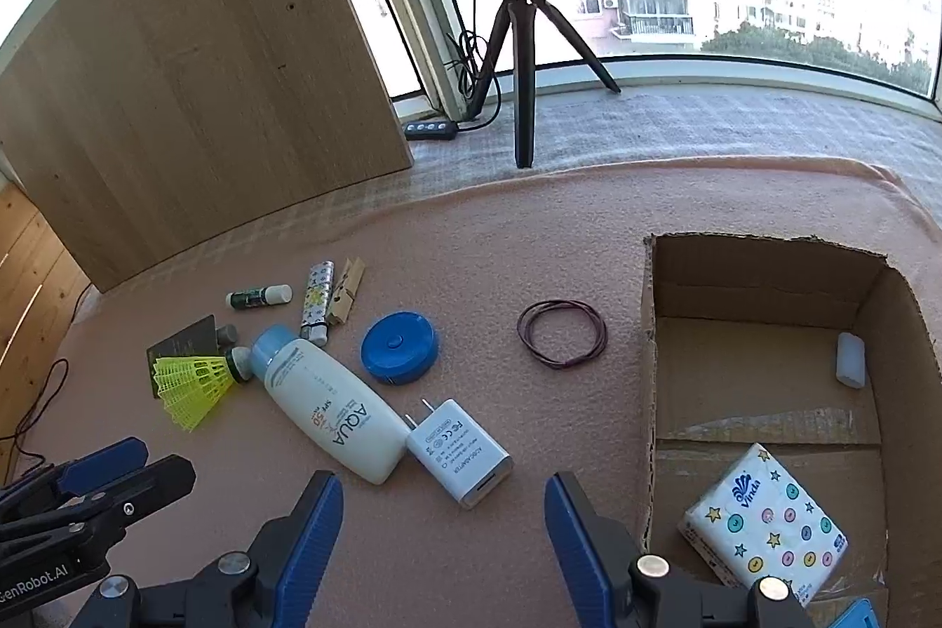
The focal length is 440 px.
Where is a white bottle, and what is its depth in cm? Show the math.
Position in the image: (325, 399)
Opposite edges: (303, 430), (352, 373)
Size in pixels = sqrt((352 - 303)^2 + (430 - 373)^2) = 75 px
Actual size ≈ 4.6 cm
Depth = focal length * actual size / size in pixels = 440 * 4.6 / 75 = 27.0 cm
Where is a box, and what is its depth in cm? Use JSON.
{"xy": [745, 320], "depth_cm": 21.2}
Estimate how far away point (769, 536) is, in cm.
13.5
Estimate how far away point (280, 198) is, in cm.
43.4
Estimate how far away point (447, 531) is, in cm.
21.5
